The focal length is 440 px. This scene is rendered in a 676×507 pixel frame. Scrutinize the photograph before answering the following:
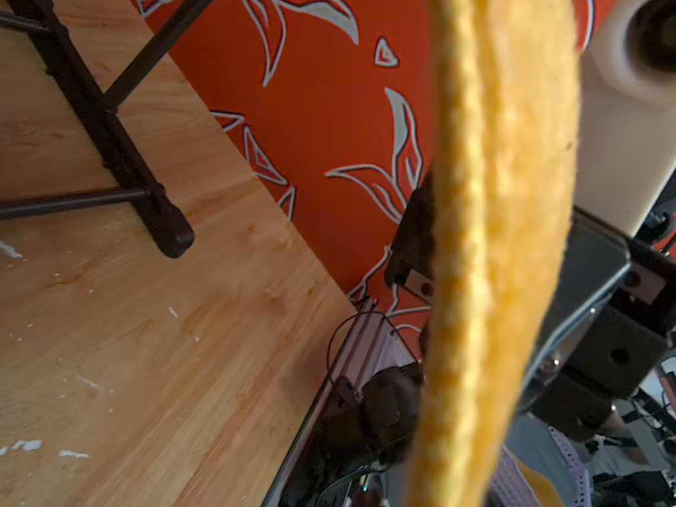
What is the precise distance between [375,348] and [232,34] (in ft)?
1.705

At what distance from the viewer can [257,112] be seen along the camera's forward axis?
76.2cm

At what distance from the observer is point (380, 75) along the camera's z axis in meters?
0.679

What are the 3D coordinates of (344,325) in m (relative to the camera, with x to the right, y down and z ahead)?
(0.014, 0.104, 0.692)

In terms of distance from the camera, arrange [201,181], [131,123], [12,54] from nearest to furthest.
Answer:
[12,54] < [131,123] < [201,181]

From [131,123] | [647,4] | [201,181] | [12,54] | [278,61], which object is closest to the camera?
[647,4]

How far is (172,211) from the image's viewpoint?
49.7 centimetres

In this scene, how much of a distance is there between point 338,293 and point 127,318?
360mm

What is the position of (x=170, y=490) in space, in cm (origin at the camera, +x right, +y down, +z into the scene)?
(-12.9, 17.6, 37.3)

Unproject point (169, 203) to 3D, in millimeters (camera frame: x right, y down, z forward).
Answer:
(-172, -49, 497)

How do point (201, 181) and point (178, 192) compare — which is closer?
point (178, 192)

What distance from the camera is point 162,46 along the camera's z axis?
0.461 metres

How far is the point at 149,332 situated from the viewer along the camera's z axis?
43.1 cm

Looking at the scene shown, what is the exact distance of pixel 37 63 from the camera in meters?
0.495

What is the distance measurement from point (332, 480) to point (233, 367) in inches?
6.32

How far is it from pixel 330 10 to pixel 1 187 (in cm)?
47.5

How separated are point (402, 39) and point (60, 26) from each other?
41.4 centimetres

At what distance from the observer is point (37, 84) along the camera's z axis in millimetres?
480

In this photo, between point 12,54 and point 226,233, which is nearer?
point 12,54

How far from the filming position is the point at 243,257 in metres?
0.591

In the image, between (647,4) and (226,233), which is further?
(226,233)

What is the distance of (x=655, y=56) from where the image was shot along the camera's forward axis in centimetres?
11.6

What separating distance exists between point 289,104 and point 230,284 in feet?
1.078
